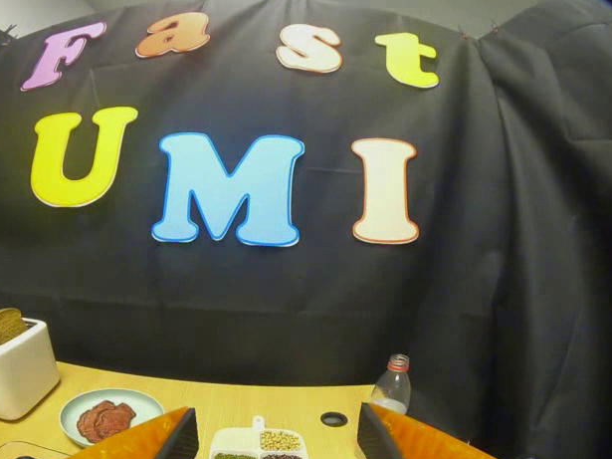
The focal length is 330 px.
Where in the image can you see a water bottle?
(391,385)

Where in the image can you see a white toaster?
[8, 370]

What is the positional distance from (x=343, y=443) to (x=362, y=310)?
14.47 inches

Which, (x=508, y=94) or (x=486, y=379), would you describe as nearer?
(x=486, y=379)

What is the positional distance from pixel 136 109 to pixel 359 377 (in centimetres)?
96.5

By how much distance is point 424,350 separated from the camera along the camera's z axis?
2.310ft

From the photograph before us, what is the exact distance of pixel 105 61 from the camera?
674 millimetres

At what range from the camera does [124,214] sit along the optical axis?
0.661m

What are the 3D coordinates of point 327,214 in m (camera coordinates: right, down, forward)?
(0.051, -0.040, 0.740)

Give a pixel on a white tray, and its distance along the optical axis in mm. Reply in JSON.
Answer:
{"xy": [260, 458], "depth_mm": 356}

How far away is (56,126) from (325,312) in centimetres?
91.0

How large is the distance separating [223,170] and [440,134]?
0.588 metres

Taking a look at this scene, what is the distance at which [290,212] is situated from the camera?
2.384ft

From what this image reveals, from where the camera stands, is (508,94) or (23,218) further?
(508,94)

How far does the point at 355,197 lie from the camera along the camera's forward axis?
2.475 ft

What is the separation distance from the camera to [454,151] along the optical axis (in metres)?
0.797

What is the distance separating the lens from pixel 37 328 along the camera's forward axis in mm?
424

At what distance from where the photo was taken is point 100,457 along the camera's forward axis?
6.5 centimetres

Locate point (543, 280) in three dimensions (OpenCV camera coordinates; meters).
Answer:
(0.557, 0.103, 0.582)
